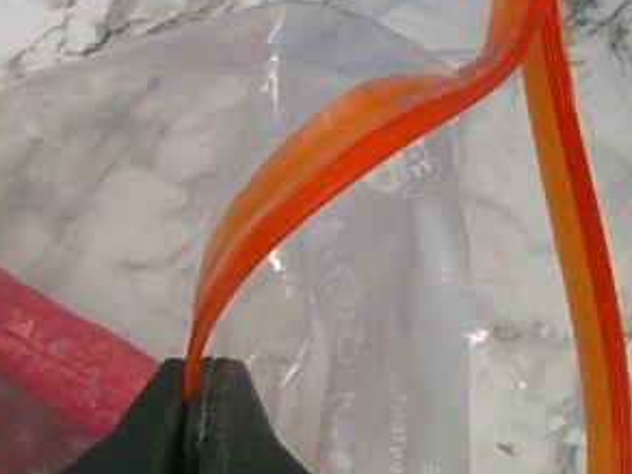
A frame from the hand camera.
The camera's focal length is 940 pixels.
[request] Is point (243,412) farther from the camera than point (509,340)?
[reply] Nope.
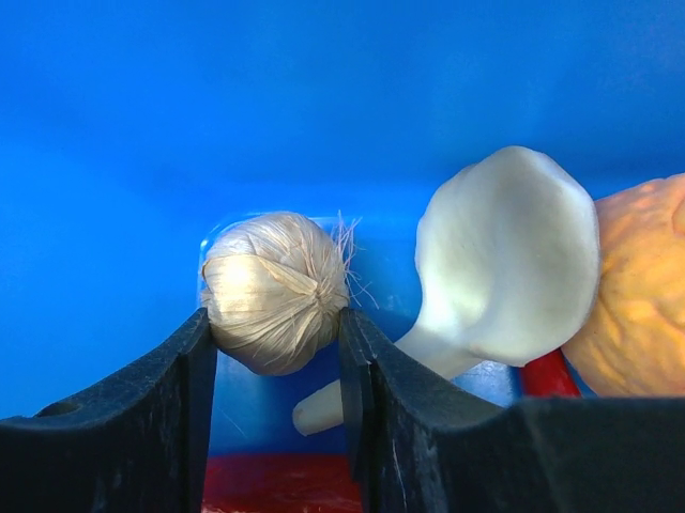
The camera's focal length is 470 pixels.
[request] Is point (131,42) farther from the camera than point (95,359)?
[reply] Nope.
